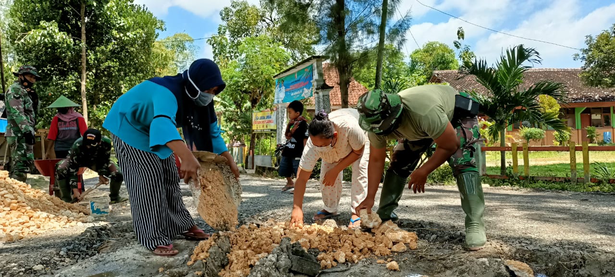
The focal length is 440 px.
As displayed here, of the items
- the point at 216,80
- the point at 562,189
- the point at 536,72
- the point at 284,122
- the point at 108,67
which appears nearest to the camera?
the point at 216,80

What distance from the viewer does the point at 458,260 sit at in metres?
2.92

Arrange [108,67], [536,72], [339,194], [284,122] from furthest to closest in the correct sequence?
[536,72] > [108,67] > [284,122] > [339,194]

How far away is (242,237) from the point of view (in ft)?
11.3

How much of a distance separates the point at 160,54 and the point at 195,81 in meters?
19.4

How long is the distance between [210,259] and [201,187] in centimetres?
53

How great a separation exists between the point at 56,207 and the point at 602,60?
66.9ft

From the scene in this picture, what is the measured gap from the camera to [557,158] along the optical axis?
1498 centimetres

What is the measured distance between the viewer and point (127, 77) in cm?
1683

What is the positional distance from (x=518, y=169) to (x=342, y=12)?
5.51 m

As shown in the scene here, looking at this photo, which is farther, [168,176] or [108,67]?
[108,67]

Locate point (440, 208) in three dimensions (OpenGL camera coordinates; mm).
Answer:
(1716, -906, -5629)

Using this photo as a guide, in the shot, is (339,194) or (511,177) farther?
(511,177)

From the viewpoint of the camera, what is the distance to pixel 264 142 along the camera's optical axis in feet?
48.2

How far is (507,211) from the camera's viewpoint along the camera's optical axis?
5.34 meters

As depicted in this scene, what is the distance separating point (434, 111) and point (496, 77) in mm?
7125

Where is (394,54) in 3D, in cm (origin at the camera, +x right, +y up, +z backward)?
(207, 199, -1038)

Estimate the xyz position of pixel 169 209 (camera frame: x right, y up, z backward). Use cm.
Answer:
(-115, -59, -364)

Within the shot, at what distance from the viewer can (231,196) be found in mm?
3543

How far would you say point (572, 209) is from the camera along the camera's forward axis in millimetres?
5543

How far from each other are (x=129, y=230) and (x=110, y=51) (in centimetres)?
1384

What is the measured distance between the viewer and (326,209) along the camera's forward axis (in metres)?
4.80

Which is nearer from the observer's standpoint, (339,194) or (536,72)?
(339,194)
